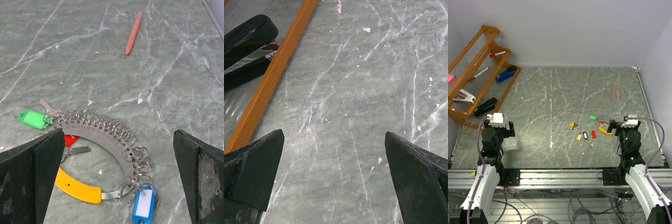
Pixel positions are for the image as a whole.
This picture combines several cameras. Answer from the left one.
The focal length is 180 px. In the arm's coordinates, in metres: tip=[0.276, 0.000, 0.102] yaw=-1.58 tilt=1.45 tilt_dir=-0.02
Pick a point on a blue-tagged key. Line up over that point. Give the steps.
Blue-tagged key: at (143, 207)
Where the gripper would land: (120, 165)
Gap right in the picture ≈ 0.026 m
Gap up in the picture ≈ -0.048 m
Picture right, in the arm's axes = (cos(yaw), sin(yaw)) = (cos(-1.58), sin(-1.58)) = (-0.009, -1.000)
Picture up, in the arm's axes = (-sin(yaw), cos(yaw)) = (1.000, -0.009)
Move = gap right × picture right + gap up × picture up = 0.026 × (-0.009, -1.000) + (-0.048) × (1.000, -0.009) = (-0.048, -0.026) m
New position = tip + move = (0.276, 0.000) + (-0.048, -0.026) = (0.228, -0.026) m
Distance to move = √((-0.048)² + (-0.026)²) = 0.055 m
Lined up to begin with (within 0.02 m)? 0.055 ≥ 0.02, so no
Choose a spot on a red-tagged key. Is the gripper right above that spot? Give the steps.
Red-tagged key: at (70, 140)
Where the gripper would land: (120, 165)
Gap right in the picture ≈ -0.068 m
Gap up in the picture ≈ 0.032 m
Picture right, in the arm's axes = (cos(yaw), sin(yaw)) = (cos(-1.58), sin(-1.58)) = (-0.009, -1.000)
Picture up, in the arm's axes = (-sin(yaw), cos(yaw)) = (1.000, -0.009)
Move = gap right × picture right + gap up × picture up = -0.068 × (-0.009, -1.000) + 0.032 × (1.000, -0.009) = (0.033, 0.068) m
New position = tip + move = (0.276, 0.000) + (0.033, 0.068) = (0.309, 0.068) m
Distance to move = √(0.033² + 0.068²) = 0.076 m
Lined up (within 0.02 m)? 0.076 ≥ 0.02, so no
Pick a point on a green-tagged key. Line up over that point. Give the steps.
Green-tagged key: at (32, 118)
Where the gripper would land: (120, 165)
Gap right in the picture ≈ -0.127 m
Gap up in the picture ≈ 0.064 m
Picture right, in the arm's axes = (cos(yaw), sin(yaw)) = (cos(-1.58), sin(-1.58)) = (-0.009, -1.000)
Picture up, in the arm's axes = (-sin(yaw), cos(yaw)) = (1.000, -0.009)
Move = gap right × picture right + gap up × picture up = -0.127 × (-0.009, -1.000) + 0.064 × (1.000, -0.009) = (0.065, 0.126) m
New position = tip + move = (0.276, 0.000) + (0.065, 0.126) = (0.341, 0.126) m
Distance to move = √(0.065² + 0.126²) = 0.142 m
Lined up to begin with (within 0.02 m)? 0.142 ≥ 0.02, so no
